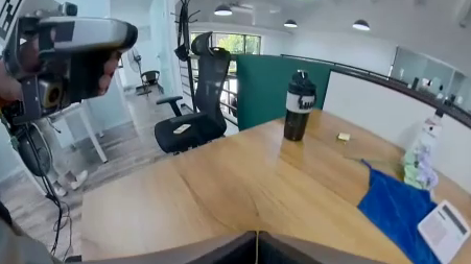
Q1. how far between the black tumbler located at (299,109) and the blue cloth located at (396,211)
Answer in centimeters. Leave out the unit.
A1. 36.1

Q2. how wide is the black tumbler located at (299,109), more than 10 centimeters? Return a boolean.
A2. False

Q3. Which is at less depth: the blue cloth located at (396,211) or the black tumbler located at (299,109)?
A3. blue cloth

